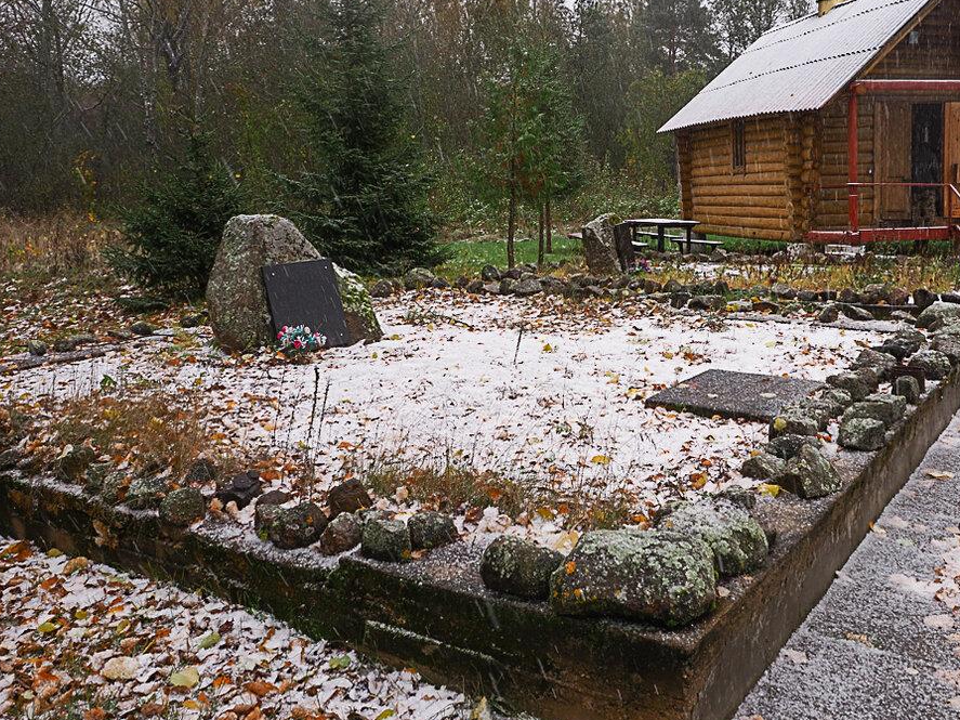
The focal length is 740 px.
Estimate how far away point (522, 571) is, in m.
2.510
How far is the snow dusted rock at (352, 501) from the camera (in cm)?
327.0
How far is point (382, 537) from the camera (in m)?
2.818
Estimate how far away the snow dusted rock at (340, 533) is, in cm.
292.4
